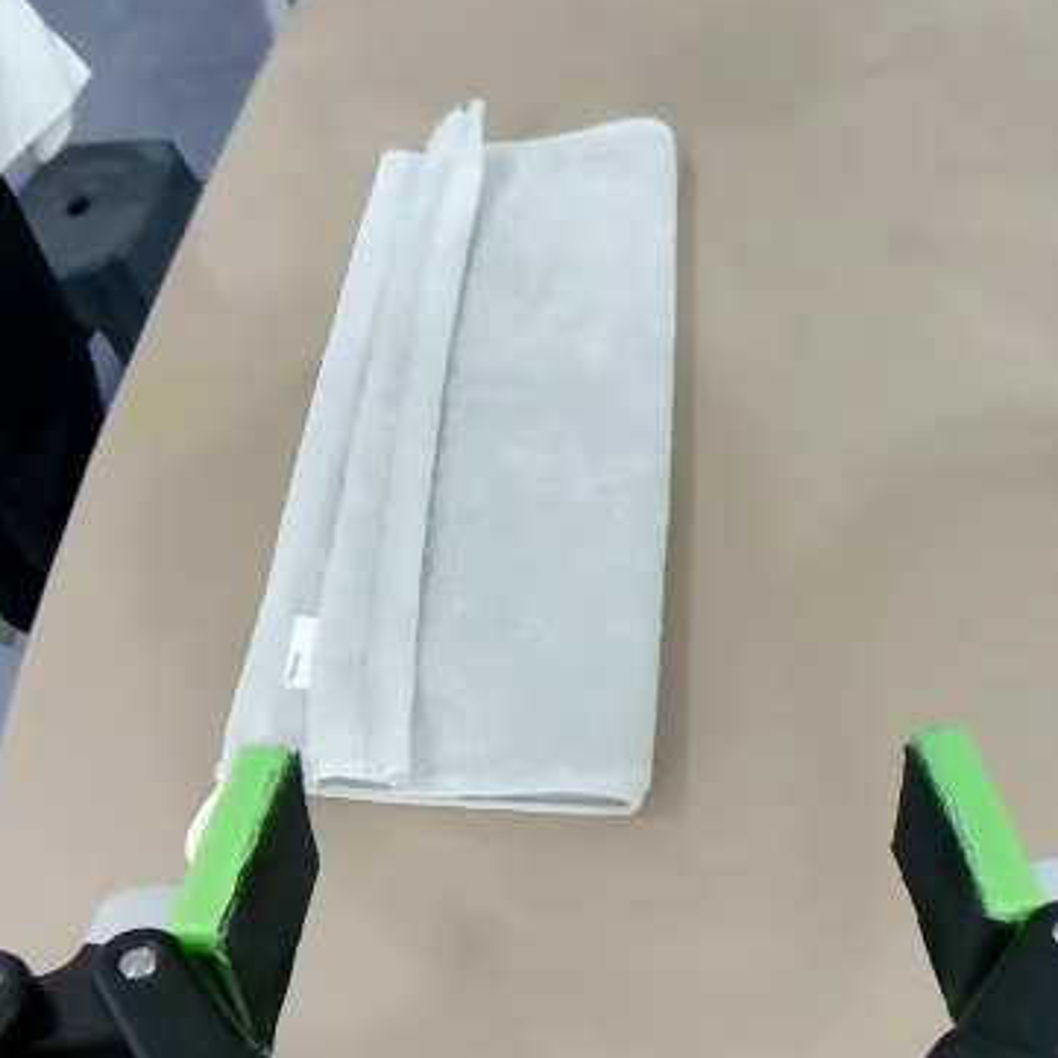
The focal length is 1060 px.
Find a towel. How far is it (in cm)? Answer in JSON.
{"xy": [452, 652], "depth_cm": 40.3}
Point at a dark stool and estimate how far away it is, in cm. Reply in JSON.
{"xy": [109, 206], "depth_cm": 129.5}
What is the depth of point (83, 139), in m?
2.088
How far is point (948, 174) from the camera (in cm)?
53.5
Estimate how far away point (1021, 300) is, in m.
0.484
